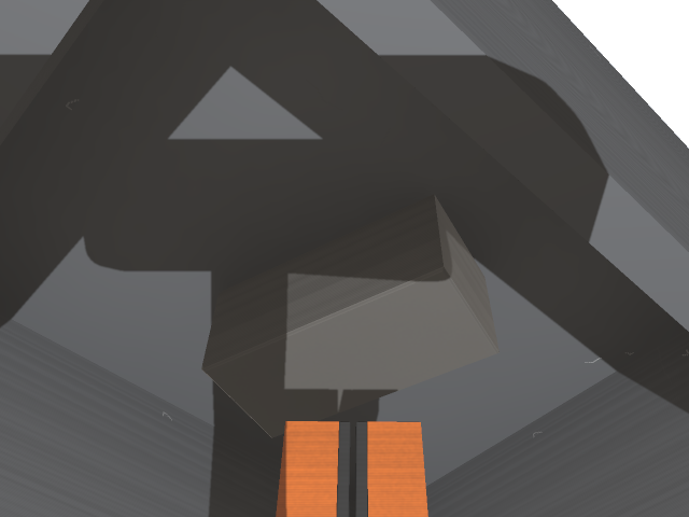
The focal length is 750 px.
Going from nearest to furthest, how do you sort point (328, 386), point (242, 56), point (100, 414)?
point (242, 56)
point (328, 386)
point (100, 414)

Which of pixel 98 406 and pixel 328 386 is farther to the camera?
pixel 98 406

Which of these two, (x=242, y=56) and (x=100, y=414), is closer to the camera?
(x=242, y=56)

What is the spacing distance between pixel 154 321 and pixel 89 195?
40 mm

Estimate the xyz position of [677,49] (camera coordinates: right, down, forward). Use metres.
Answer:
(0.067, -0.042, 0.148)

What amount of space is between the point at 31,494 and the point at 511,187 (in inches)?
5.03

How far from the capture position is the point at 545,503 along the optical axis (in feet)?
0.65

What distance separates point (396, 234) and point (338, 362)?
0.03m

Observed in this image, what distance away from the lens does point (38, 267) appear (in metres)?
0.18

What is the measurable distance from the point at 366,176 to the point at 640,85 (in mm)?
60

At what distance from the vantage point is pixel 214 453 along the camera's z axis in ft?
0.70

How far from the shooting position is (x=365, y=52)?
14.7 cm

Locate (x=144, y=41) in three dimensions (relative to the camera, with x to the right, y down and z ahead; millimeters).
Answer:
(-39, -42, 147)

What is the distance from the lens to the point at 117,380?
0.675ft

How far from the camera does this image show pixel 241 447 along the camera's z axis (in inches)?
8.76

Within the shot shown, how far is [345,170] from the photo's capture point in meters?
0.16

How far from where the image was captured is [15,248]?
18.0 centimetres
